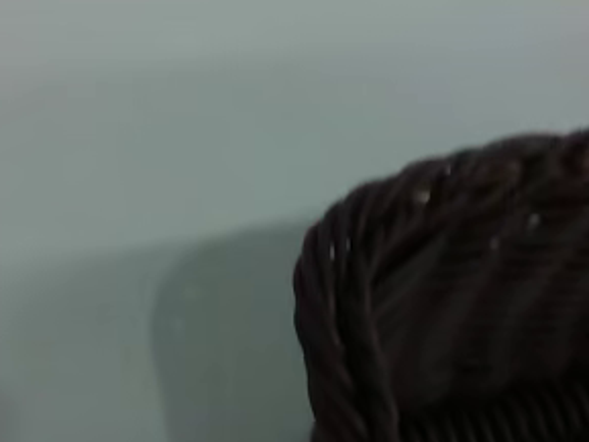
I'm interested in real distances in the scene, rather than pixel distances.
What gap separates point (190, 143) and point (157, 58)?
35mm

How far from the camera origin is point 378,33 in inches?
18.83

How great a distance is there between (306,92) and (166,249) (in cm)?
8.7

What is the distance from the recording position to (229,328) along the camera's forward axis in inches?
15.57

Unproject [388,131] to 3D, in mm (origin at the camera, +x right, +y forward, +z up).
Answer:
(33, 455, 32)

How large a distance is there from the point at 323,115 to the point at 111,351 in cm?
12.5

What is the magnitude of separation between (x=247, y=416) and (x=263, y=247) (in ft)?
0.20

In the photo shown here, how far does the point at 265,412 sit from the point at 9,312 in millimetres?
85

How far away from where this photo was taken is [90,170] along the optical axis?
409mm

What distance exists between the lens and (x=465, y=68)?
48.4cm

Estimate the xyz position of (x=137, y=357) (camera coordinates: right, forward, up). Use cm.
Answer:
(-4.8, 37.9, -4.2)

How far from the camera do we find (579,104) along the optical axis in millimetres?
495

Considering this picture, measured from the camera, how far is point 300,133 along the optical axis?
1.453ft

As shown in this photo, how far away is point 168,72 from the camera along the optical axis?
43.8 cm

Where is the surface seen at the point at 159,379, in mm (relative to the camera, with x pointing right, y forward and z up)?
(-41, 378, -49)

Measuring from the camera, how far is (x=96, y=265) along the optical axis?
391 millimetres

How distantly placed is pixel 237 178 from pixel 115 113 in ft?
0.15

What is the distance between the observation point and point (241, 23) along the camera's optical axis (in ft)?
1.51
